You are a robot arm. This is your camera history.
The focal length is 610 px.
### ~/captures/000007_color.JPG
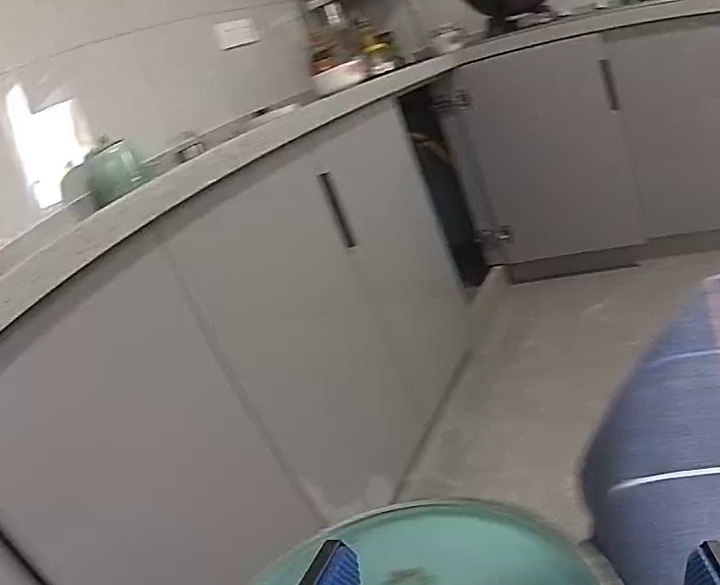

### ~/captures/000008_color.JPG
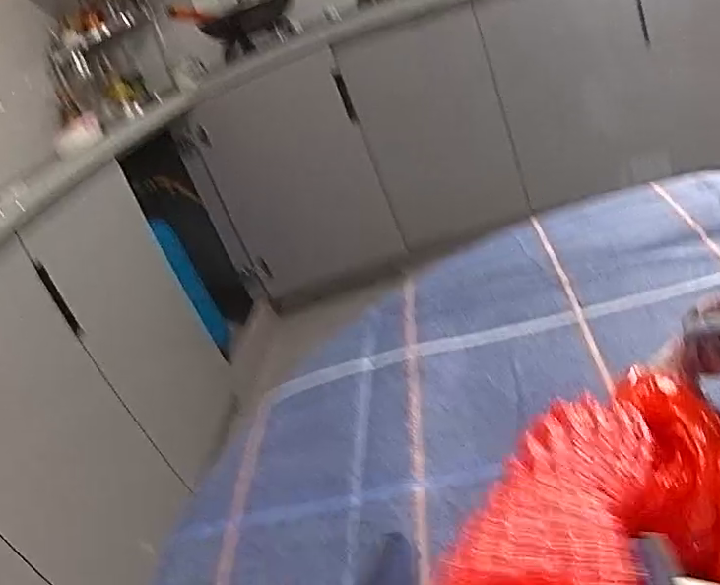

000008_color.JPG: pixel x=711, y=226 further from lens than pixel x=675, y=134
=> nope
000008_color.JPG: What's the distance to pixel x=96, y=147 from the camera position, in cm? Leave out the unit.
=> 120
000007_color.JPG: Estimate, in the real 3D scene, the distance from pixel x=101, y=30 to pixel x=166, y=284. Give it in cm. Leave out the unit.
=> 100
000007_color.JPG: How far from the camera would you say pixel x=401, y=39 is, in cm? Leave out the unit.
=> 227
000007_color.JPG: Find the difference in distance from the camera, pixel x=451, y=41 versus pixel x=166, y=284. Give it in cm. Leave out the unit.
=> 106
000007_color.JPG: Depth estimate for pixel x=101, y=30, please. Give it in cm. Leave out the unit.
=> 136
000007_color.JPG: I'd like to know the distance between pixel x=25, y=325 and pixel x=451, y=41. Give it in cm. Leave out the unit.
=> 161
